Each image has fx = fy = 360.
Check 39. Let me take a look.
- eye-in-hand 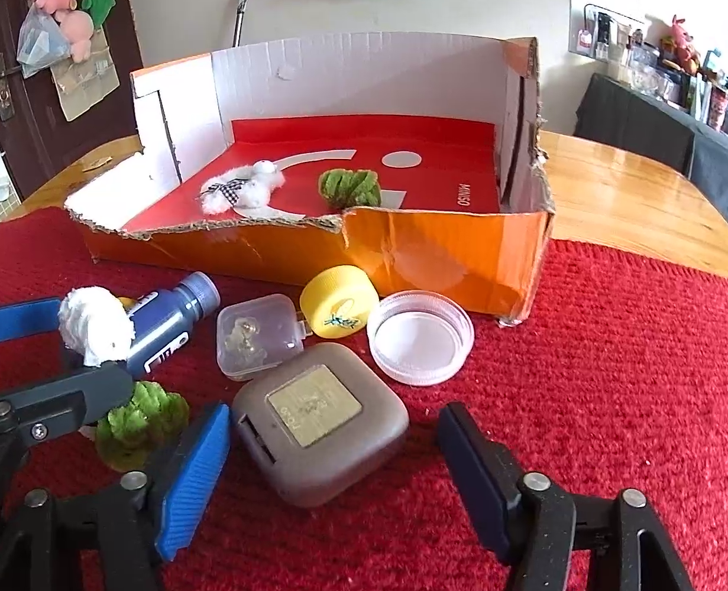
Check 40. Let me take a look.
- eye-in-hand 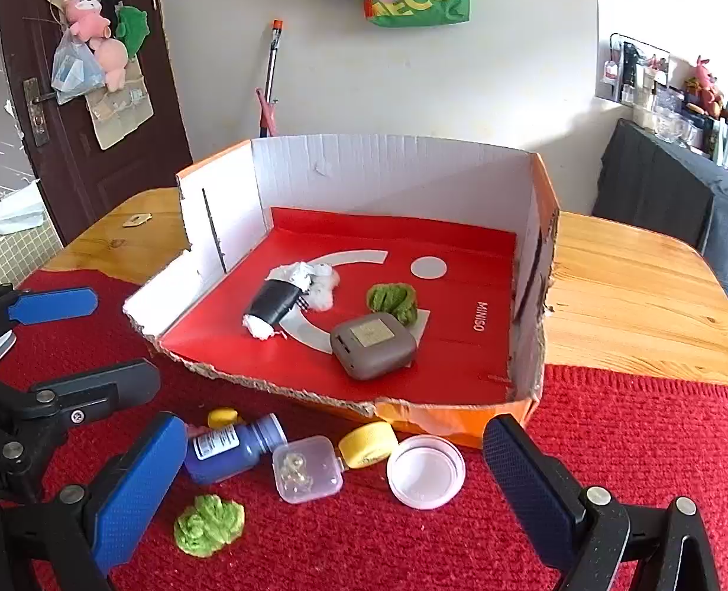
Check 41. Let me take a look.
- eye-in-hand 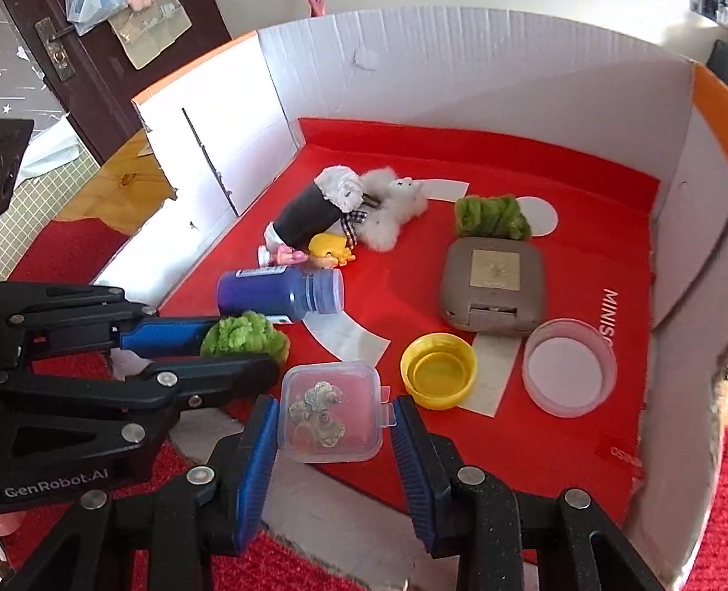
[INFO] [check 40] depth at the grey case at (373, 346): 22.3cm.
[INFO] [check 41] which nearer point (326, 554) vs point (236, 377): Point (326, 554).
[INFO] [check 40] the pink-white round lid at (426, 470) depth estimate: 17.5cm.
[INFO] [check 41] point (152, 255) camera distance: 19.2cm.
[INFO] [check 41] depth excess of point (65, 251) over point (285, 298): 13.9cm.
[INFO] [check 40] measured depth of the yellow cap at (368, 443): 16.8cm.
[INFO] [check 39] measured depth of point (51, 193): 36.4cm.
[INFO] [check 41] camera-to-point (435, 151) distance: 22.4cm.
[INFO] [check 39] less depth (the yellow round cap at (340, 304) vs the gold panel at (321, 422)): The gold panel.
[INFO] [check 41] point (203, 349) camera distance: 13.8cm.
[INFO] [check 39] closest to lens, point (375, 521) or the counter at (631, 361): Point (375, 521).
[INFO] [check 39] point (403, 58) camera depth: 26.0cm.
